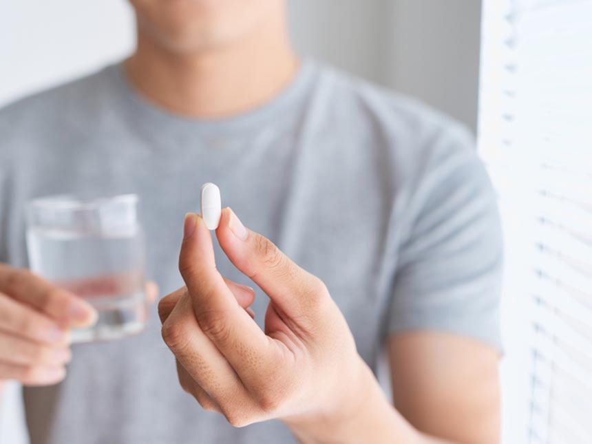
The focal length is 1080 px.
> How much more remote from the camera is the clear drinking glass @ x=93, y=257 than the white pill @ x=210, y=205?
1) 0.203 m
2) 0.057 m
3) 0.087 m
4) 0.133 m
1
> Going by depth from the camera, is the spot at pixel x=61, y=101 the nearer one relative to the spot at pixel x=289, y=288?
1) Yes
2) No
2
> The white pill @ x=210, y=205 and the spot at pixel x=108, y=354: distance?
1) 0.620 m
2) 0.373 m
2
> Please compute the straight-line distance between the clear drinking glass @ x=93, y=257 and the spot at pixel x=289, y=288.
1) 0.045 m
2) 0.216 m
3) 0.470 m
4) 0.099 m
2
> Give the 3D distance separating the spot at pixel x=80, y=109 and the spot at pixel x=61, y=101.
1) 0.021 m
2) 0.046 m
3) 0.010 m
1
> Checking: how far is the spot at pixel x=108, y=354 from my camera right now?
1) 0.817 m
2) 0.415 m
1
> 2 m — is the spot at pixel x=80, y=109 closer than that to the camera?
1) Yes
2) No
1
